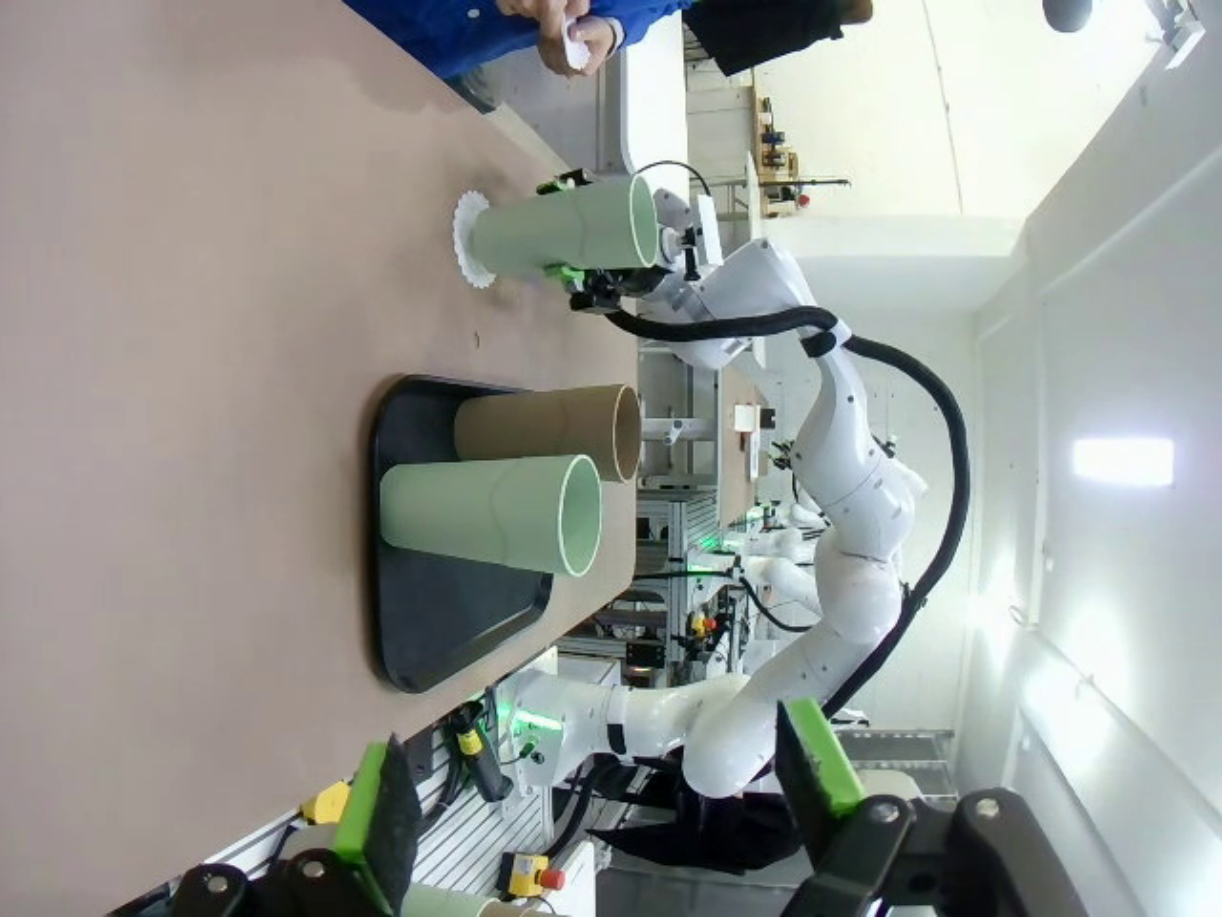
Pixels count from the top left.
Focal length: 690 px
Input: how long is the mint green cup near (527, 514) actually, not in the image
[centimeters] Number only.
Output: 16.2
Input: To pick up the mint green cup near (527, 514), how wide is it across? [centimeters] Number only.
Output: 6.7
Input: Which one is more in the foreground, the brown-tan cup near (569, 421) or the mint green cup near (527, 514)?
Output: mint green cup
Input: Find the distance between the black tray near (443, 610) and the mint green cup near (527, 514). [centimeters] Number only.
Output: 22.1
